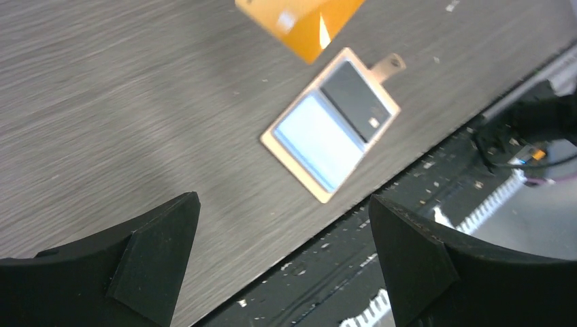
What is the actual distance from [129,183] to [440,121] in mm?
382

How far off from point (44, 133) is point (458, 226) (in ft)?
1.55

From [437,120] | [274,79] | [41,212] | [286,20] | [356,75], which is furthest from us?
[437,120]

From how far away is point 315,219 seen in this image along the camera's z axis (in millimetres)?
325

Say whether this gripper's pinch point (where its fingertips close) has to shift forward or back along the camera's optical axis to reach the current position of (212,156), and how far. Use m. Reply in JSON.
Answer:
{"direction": "forward", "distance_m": 0.140}

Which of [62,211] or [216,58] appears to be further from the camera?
[216,58]

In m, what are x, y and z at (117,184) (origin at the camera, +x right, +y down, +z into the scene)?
(-0.152, 0.018, 0.259)

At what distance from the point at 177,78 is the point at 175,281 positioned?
21.6 centimetres

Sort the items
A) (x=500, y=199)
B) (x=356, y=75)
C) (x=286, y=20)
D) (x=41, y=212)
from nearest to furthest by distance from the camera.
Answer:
(x=286, y=20) < (x=41, y=212) < (x=356, y=75) < (x=500, y=199)

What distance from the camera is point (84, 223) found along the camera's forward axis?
0.818 ft

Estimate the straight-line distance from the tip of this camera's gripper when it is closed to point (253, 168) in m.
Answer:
0.16

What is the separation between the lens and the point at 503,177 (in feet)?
1.42

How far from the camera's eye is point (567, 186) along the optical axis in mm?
490

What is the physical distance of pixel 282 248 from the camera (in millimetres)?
311

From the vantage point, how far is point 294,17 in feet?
0.50

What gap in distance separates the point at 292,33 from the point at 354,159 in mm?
205

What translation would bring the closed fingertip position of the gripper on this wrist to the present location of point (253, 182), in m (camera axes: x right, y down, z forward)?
(-0.033, 0.000, 0.153)

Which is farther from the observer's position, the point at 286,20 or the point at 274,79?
the point at 274,79

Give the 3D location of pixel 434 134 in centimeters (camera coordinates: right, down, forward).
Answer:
(19.6, -4.0, 39.2)

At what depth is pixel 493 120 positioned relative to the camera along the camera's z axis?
0.42m

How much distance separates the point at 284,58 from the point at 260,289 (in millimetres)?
244

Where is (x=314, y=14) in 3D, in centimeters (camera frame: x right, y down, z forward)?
(1.3, -7.8, 15.3)

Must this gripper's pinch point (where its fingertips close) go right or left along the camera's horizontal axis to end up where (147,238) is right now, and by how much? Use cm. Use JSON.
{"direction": "left", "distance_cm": 4.3}

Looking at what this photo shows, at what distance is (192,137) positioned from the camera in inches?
11.15

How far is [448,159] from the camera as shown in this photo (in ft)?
1.31

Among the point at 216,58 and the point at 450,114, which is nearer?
the point at 216,58

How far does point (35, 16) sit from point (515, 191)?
0.61m
